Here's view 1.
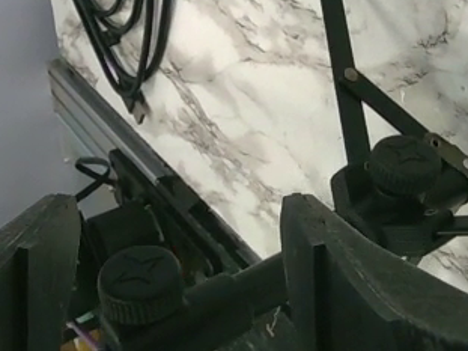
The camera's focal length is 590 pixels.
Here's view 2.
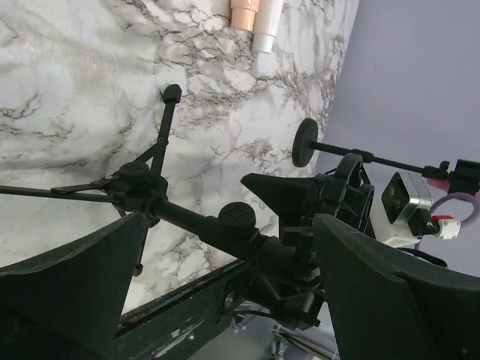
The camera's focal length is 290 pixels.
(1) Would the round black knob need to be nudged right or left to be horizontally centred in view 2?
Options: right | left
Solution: right
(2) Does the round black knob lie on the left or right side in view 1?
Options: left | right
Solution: left
